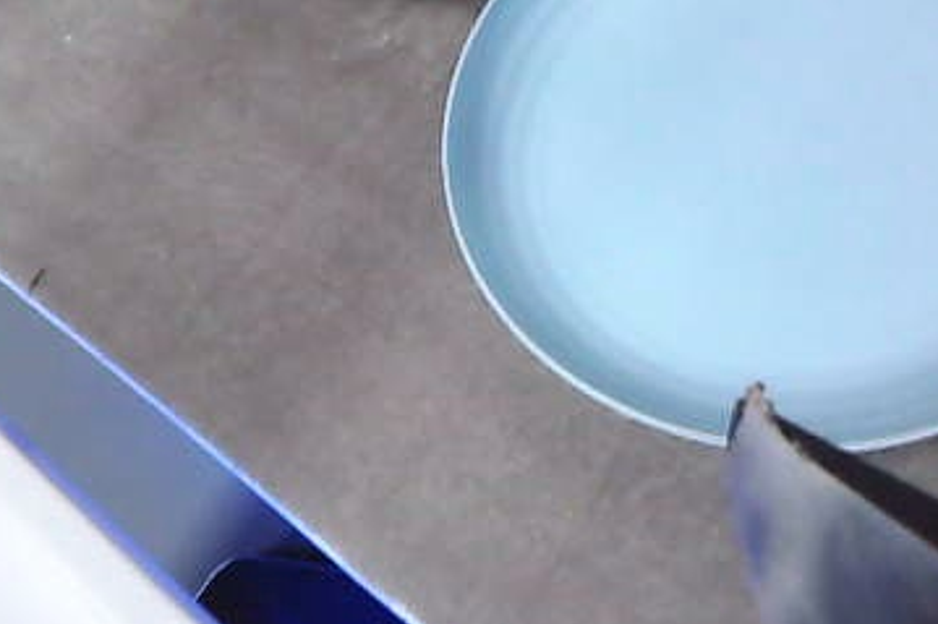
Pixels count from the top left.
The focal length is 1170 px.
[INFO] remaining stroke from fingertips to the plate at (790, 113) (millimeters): 234
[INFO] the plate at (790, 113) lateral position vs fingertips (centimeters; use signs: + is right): 14.5
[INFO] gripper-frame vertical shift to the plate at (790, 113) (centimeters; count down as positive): 3.4
